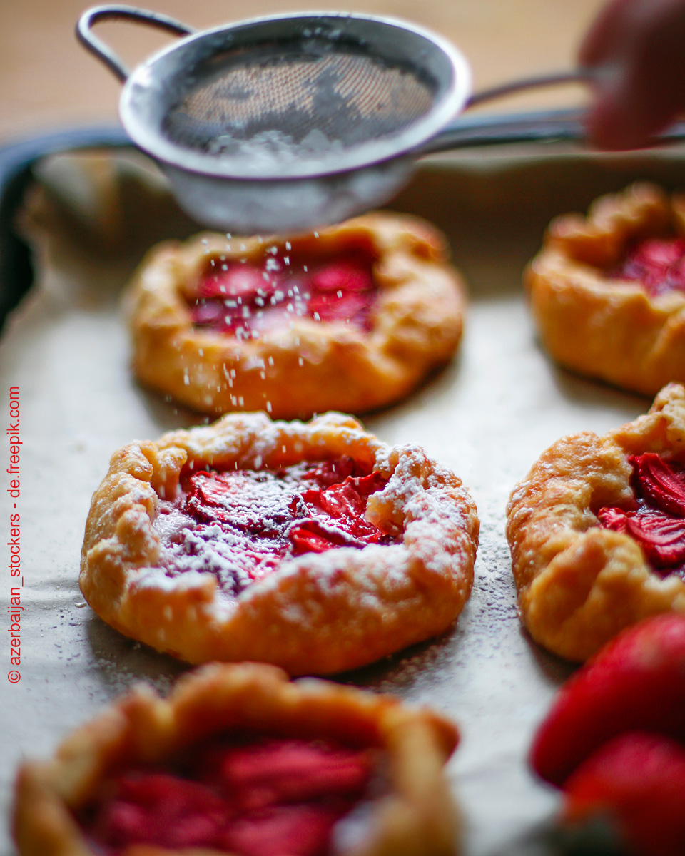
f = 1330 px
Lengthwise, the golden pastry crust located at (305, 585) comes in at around 10 centimetres.
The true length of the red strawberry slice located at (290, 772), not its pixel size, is 3 centimetres.
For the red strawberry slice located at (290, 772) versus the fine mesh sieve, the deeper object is the fine mesh sieve.
